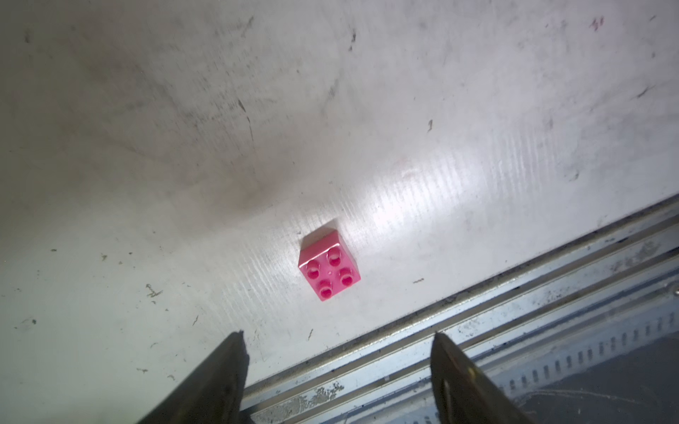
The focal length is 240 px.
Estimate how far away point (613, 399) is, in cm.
23.8
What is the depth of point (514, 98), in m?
0.152
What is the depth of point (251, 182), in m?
0.155
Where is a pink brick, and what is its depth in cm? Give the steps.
Pixel: (329, 268)
Endpoints: (306, 280), (350, 253)
Span in pixels = sqrt((350 - 306)**2 + (280 - 253)**2) = 52 px
Actual span ~ 3.2 cm
Depth = focal length * actual span / span in pixels = 240 * 3.2 / 52 = 14.8 cm
